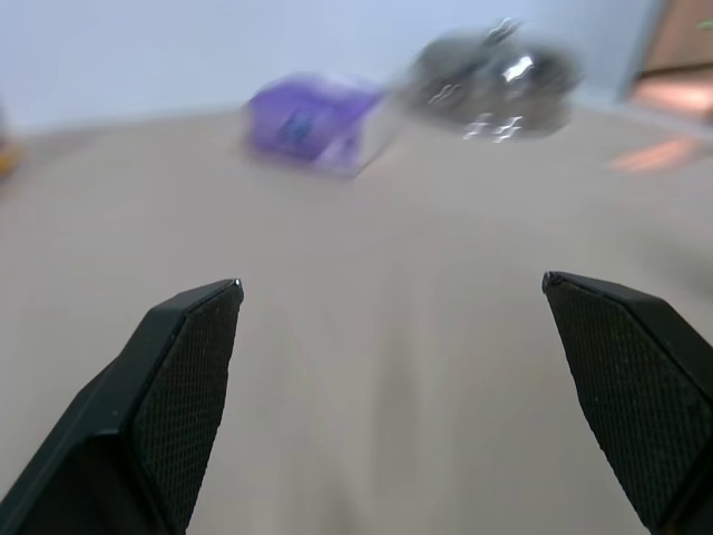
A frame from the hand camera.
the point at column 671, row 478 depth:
6 cm
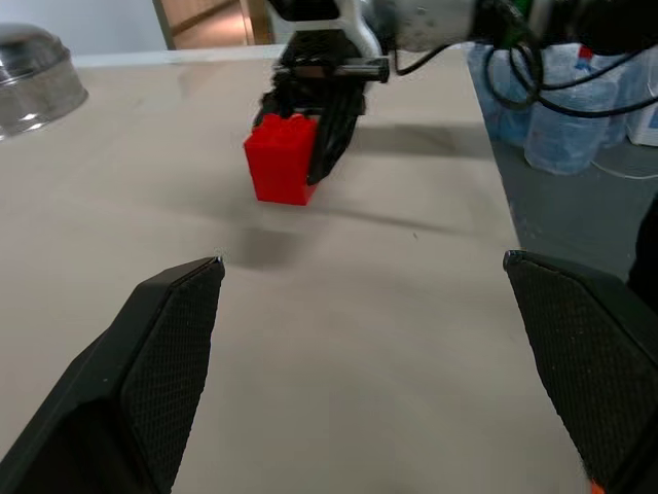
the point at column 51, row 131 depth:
49 cm
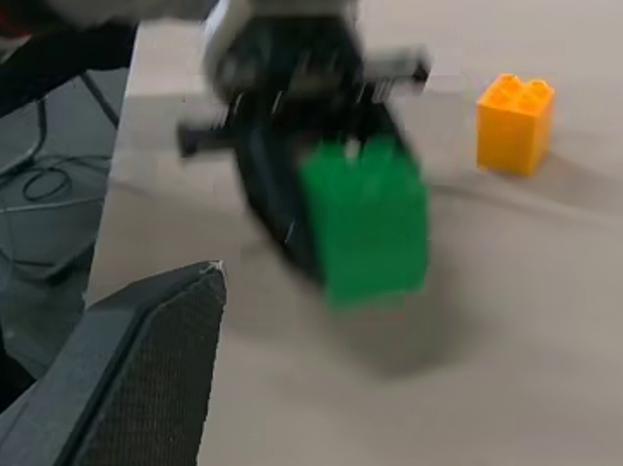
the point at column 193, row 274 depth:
9 cm
